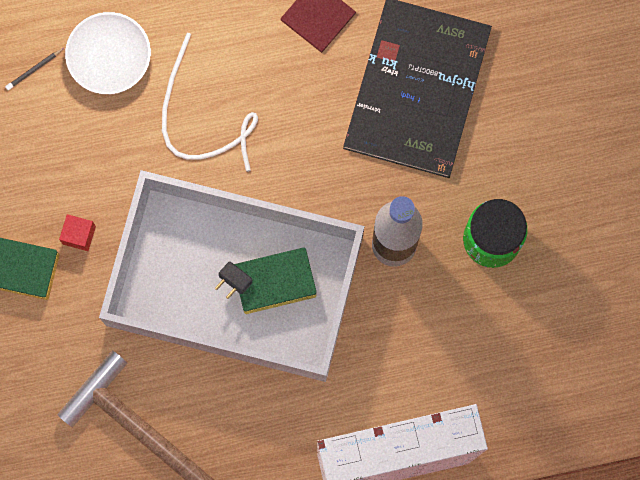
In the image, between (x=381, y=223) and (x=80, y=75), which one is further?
(x=80, y=75)

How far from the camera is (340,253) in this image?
2.311m

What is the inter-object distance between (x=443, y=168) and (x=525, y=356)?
272 mm

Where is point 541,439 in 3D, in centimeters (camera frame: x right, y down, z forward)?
(28.9, 26.0, 226.8)

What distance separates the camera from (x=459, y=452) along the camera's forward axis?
1.991 m

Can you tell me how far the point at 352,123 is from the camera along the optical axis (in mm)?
2332

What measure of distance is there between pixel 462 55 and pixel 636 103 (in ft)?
0.803

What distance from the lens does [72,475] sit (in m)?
2.259

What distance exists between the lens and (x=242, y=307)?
229.8 centimetres

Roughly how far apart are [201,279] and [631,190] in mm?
588

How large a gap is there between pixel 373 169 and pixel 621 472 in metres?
0.853

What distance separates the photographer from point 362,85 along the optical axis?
2.342 metres

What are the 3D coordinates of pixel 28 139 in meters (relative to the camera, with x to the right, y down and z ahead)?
(-0.393, -0.136, 2.344)

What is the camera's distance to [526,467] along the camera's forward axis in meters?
2.261

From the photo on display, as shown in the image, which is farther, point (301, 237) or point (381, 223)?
point (301, 237)

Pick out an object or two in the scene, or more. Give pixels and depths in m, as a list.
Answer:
- hammer (126, 417): 2.248 m

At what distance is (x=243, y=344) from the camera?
7.507ft
